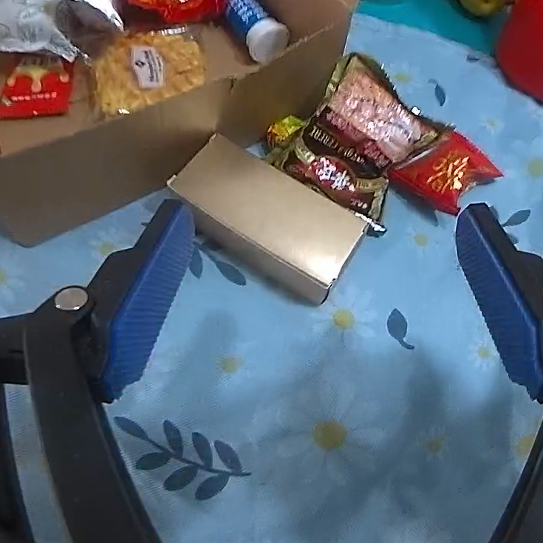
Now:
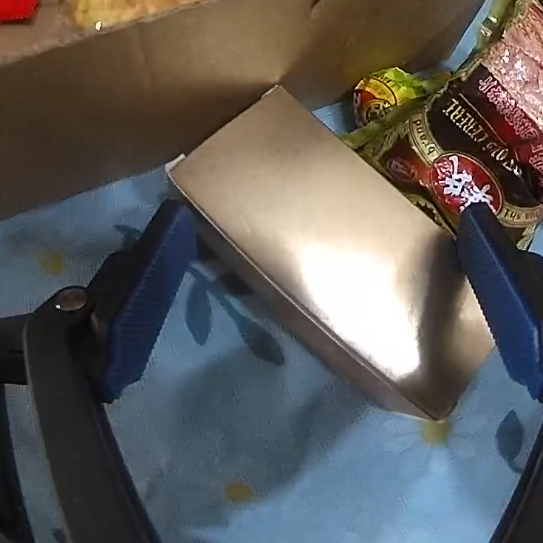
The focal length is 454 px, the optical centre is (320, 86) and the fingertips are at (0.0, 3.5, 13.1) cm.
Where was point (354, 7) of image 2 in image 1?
[255, 85]
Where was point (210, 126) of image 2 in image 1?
[185, 159]
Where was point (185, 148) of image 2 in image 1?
[174, 176]
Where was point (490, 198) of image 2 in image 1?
[348, 177]
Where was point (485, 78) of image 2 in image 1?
[329, 112]
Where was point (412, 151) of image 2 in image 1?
[298, 158]
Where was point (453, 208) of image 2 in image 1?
[327, 187]
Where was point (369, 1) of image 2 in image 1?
[264, 81]
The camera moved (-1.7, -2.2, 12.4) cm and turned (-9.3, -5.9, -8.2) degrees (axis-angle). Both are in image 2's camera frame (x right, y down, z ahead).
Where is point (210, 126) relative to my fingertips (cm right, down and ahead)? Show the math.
In image 1: (185, 159)
Lens distortion: small
With the camera's turn undone = (185, 159) rotated by (9.3, 5.9, 8.2) degrees = (232, 68)
Parallax in y = 68 - 126 = -58 px
Pixels from centre = 68 - 86 = -18 px
Depth = (focal length · move down - pixels from centre · move ahead) / parallax = (454 · (-2.2) - (-18) · 12.4) / (-58) = (-998.8 - (-223.2)) / (-58) = -775.6 / (-58) = 13.4 cm
Right of the camera = (x - centre x) · depth / focal length = (210 - 320) · 13.4 / 454 = -3.2 cm
Down from the camera = (y - centre y) · depth / focal length = (126 - 86) · 13.4 / 454 = 1.2 cm
Offset = (right, down, depth) - fingertips = (-3.2, 1.2, 13.4) - (0.0, 3.5, 13.1) = (-3.2, -2.3, 0.3) cm
Would the fingertips close on that exact spot? no
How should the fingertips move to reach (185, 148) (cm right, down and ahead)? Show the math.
In image 1: (174, 176)
Lens distortion: small
With the camera's turn undone = (174, 176) rotated by (9.3, 5.9, 8.2) degrees = (220, 82)
Parallax in y = 82 - 148 = -66 px
Pixels from centre = 82 - 86 = -4 px
Depth = (focal length · move down - pixels from centre · move ahead) / parallax = (454 · (-2.2) - (-4) · 12.4) / (-66) = (-998.8 - (-49.6)) / (-66) = -949.2 / (-66) = 14.4 cm
Right of the camera = (x - centre x) · depth / focal length = (185 - 320) · 14.4 / 454 = -4.3 cm
Down from the camera = (y - centre y) · depth / focal length = (148 - 86) · 14.4 / 454 = 2.0 cm
Offset = (right, down, depth) - fingertips = (-4.3, 2.0, 14.4) - (0.0, 3.5, 13.1) = (-4.3, -1.5, 1.3) cm
Would the fingertips close on that exact spot? no
